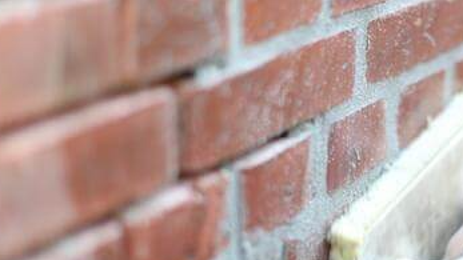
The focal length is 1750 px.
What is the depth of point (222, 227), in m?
1.41
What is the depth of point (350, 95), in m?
1.57
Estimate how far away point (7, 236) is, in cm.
121.2
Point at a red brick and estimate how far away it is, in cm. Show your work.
Location: (263, 100)
Endpoints: (182, 142), (354, 55)
Span in pixels = sqrt((354 - 182)^2 + (142 - 55)^2) = 193 px
Real span: about 15.8 cm
Distance = focal length * real span / span in pixels = 1750 * 15.8 / 193 = 143.3 cm
